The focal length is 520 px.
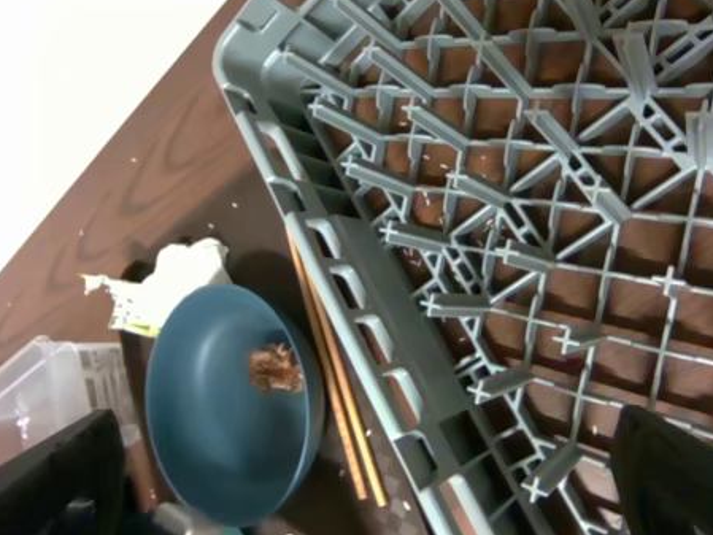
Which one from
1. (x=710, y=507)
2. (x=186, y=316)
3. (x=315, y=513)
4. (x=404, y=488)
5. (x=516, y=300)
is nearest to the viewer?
(x=710, y=507)

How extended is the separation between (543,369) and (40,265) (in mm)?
713

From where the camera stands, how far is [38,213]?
2.437ft

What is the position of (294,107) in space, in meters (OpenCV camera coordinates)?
(-0.053, -0.139, 0.448)

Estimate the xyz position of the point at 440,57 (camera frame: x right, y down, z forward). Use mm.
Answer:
(64, -160, 389)

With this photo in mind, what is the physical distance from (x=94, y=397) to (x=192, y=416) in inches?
4.67

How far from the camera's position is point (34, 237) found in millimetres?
767

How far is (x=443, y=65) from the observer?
387 millimetres

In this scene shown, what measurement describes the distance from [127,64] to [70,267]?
0.944 ft

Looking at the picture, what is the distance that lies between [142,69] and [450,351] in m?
0.476

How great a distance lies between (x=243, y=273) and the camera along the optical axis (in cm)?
50.4

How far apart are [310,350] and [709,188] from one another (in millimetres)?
299

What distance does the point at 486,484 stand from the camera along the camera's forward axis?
0.317 meters

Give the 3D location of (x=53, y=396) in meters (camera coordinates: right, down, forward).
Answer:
(-0.296, 0.126, 0.511)

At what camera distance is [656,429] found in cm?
8.0

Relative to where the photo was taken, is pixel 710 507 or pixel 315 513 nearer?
pixel 710 507

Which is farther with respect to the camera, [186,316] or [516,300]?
[186,316]

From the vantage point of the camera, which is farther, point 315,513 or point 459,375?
point 315,513

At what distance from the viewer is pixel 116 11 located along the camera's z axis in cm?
51.7

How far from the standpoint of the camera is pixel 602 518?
30.7 centimetres

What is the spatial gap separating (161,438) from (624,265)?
423 mm

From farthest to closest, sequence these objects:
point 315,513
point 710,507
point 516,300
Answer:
point 315,513 > point 516,300 > point 710,507

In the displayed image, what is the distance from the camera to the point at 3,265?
817mm
